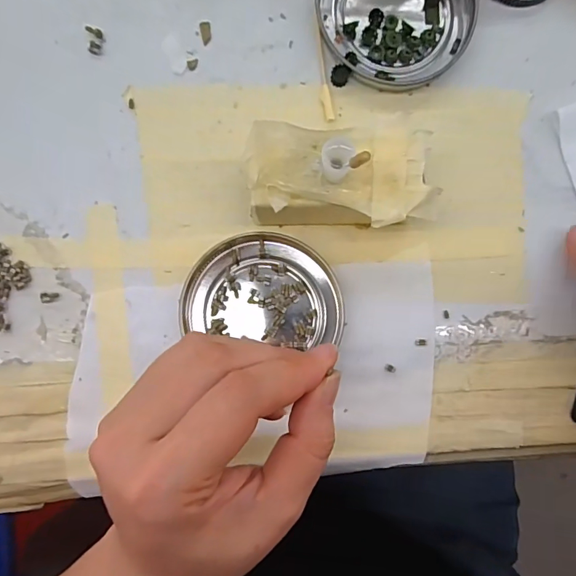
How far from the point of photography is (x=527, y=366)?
0.742ft

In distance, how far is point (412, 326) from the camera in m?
0.232

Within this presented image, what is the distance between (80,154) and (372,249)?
155 mm

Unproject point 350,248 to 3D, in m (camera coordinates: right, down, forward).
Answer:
(0.034, -0.018, 0.238)

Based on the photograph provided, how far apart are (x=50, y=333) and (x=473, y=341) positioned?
0.218 meters

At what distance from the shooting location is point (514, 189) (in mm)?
239

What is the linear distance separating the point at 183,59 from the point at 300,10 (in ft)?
0.212

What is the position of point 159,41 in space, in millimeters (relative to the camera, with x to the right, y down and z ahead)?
(-62, -119, 257)

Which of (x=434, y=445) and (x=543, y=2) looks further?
(x=543, y=2)

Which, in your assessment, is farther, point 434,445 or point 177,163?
point 177,163

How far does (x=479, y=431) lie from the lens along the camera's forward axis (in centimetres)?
22.2

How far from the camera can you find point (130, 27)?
0.849ft

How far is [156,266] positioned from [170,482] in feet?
0.435

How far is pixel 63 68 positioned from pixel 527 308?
0.873 ft

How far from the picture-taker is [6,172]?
0.834 ft

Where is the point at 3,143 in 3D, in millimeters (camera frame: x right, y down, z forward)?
(-139, -68, 254)

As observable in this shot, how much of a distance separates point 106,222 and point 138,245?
0.020 metres

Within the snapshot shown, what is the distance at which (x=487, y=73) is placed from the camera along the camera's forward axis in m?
0.249

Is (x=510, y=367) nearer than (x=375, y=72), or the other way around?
(x=510, y=367)

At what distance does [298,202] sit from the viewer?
0.210m

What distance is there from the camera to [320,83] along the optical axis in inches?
9.88
